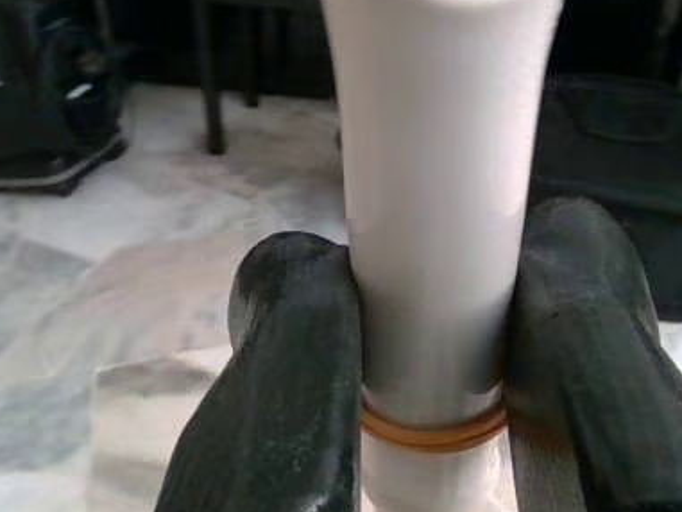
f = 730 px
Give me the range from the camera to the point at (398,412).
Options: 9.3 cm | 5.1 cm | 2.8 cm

9.3 cm

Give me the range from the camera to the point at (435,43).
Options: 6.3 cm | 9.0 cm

6.3 cm

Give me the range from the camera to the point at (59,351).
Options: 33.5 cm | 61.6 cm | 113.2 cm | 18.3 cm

113.2 cm

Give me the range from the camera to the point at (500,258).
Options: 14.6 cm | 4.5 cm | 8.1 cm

8.1 cm

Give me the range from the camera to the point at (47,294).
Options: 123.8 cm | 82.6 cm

123.8 cm

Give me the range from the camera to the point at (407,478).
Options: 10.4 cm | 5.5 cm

10.4 cm

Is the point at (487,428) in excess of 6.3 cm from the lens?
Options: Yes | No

Yes

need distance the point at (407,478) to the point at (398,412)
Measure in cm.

1.6 cm

